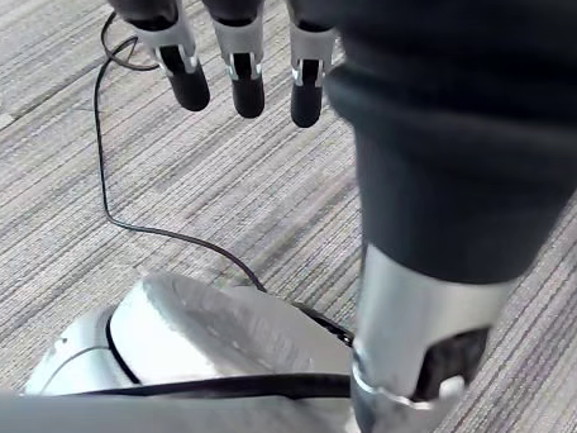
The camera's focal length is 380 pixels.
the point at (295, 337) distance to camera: 19.2 cm
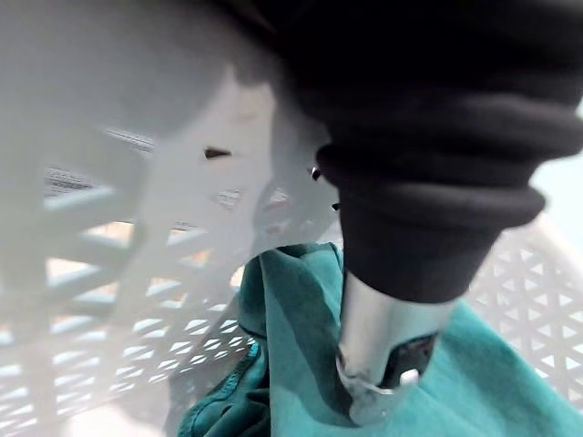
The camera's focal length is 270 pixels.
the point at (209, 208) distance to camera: 7.4 cm
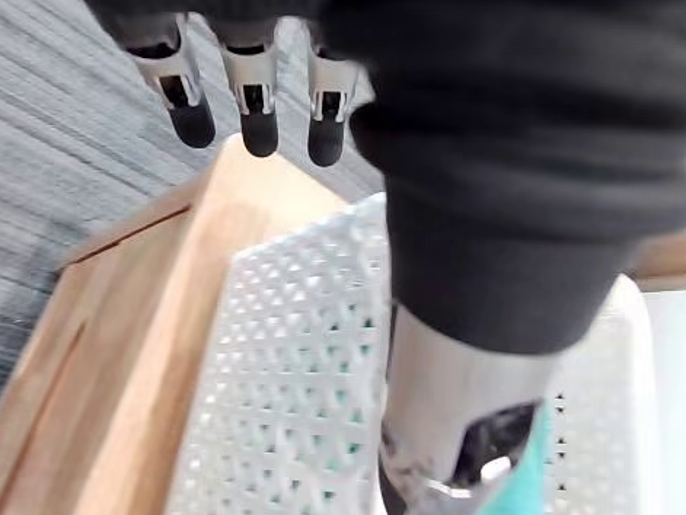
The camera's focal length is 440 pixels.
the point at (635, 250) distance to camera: 6.6 cm
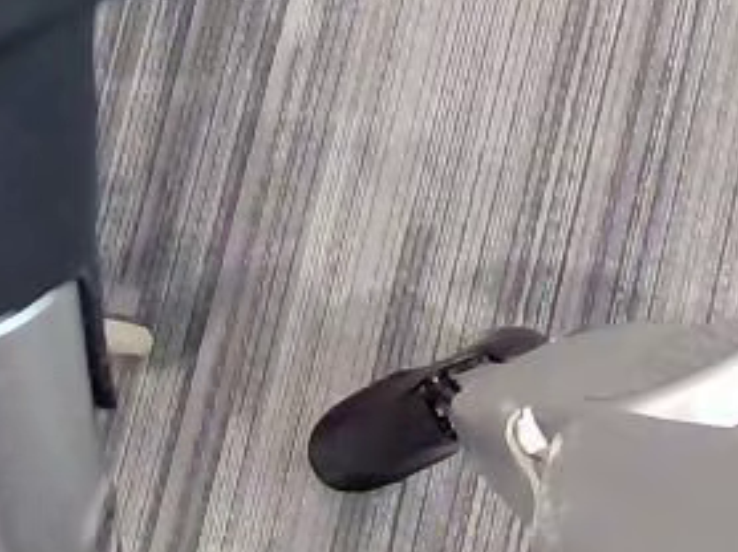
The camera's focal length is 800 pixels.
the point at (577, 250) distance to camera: 62.0 cm
